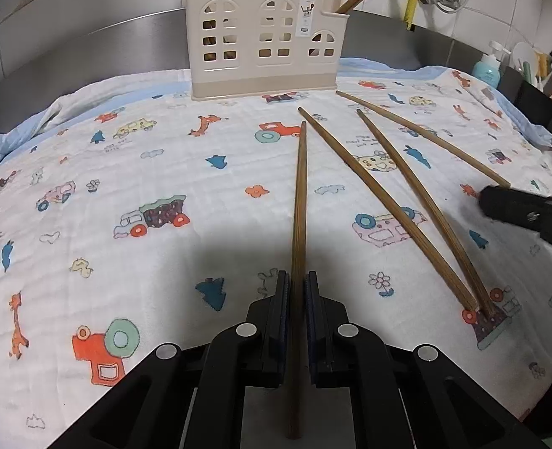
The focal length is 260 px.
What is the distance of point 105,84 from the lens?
0.266 m

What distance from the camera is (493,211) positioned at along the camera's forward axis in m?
0.108

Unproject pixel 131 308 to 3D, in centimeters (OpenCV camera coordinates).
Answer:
(-7.6, 4.4, 11.6)

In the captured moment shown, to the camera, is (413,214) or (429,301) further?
(413,214)

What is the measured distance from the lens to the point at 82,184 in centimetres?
17.5

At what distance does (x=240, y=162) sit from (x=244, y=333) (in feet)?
0.468

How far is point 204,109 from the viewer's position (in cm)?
25.5

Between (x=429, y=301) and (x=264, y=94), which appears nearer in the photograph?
(x=429, y=301)

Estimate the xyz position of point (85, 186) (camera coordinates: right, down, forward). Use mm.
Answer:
(-163, -30, 174)

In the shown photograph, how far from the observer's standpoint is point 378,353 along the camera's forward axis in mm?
67

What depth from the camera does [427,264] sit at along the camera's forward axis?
0.452ft

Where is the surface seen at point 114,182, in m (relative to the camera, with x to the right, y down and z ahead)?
(-0.130, -0.031, 0.176)

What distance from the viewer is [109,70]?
0.269 meters

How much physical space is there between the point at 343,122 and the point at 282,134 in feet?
0.227

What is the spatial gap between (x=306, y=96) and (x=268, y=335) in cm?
27.2

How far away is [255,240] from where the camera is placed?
0.148 m

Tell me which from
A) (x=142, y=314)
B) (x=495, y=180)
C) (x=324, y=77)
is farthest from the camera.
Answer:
(x=324, y=77)

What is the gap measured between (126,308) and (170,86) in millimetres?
303

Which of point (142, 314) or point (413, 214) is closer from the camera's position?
point (142, 314)

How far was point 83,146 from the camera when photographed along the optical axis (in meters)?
0.213

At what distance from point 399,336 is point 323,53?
0.308 m

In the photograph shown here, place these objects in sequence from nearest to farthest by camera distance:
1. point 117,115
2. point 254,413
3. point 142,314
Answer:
1. point 254,413
2. point 142,314
3. point 117,115

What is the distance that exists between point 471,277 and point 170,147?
25.0cm
